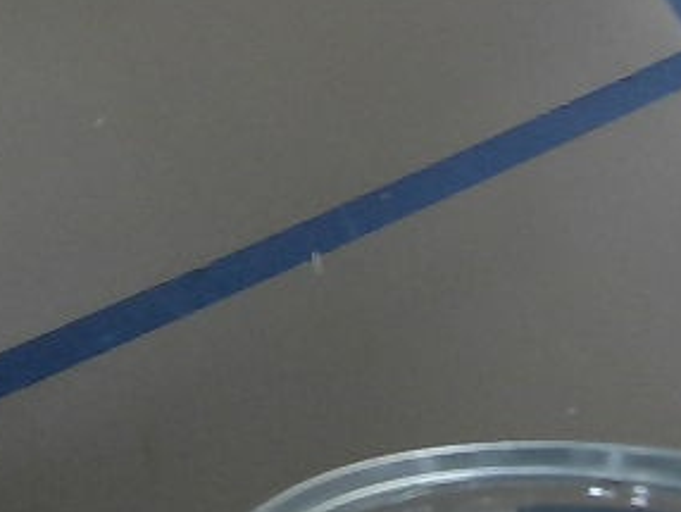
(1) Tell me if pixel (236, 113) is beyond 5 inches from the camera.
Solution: yes
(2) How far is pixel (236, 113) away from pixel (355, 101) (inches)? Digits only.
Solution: 1.2
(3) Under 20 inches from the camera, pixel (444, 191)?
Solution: yes
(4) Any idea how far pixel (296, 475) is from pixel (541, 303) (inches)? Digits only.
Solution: 2.9
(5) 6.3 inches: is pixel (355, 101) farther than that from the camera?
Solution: yes
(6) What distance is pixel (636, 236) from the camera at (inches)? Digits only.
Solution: 11.0
